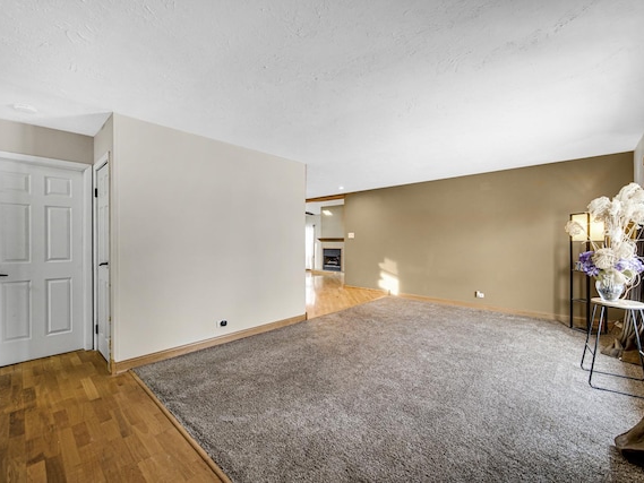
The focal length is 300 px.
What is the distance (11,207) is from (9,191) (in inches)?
6.0

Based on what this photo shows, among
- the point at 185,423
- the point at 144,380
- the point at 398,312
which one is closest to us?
the point at 185,423

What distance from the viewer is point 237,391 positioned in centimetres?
236

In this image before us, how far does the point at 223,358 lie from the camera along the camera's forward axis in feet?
9.88

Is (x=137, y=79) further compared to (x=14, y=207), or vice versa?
(x=14, y=207)

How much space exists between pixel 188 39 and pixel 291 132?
5.09 feet

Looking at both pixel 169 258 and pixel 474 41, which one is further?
pixel 169 258

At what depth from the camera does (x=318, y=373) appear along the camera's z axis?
2.68m

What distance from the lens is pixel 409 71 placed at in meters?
2.02

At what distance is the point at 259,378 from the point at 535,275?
4.42 m

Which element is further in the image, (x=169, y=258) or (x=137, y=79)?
(x=169, y=258)

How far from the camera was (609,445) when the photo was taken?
69.4 inches

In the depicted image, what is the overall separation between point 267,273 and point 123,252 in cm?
170

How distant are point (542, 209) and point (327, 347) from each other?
3.91 metres

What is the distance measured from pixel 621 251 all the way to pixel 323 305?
13.2 ft

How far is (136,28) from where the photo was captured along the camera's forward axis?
5.19 ft

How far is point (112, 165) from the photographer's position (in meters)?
2.66

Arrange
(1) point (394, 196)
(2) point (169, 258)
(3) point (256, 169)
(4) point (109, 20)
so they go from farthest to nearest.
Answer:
(1) point (394, 196) > (3) point (256, 169) > (2) point (169, 258) > (4) point (109, 20)

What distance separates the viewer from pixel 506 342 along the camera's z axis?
3.52m

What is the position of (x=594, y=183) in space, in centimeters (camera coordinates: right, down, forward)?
(382, -80, 415)

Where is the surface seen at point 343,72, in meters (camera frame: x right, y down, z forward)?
(0.15, -1.16, 2.04)

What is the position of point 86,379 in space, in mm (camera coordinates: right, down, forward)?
(-2047, 1203, 2558)

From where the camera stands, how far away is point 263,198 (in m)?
3.88
